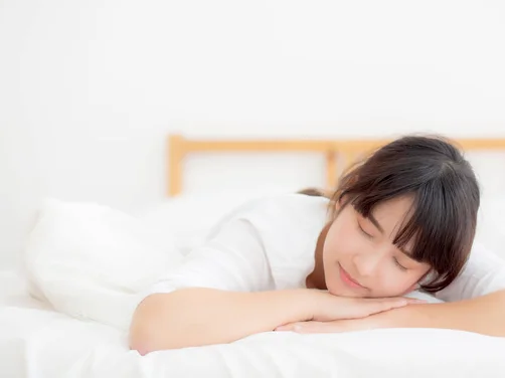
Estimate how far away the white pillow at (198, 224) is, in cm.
175.6
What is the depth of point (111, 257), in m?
1.198
